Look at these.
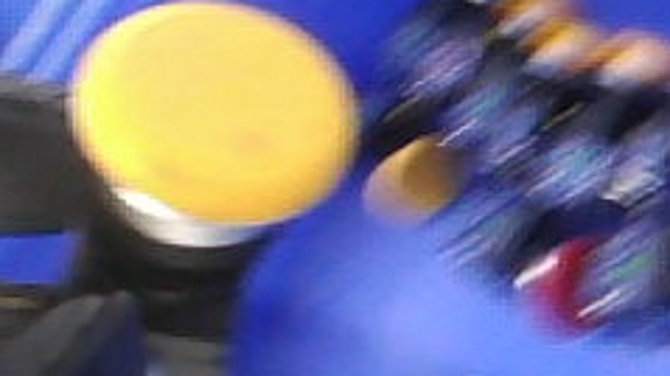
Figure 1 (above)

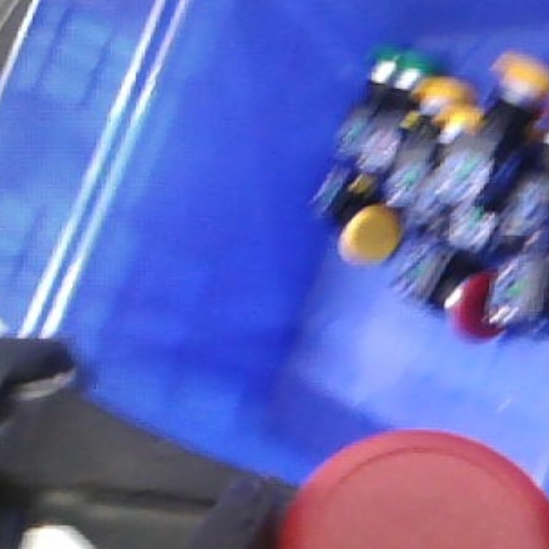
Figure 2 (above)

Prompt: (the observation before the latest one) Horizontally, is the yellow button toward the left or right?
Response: left

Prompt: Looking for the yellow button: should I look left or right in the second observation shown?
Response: right

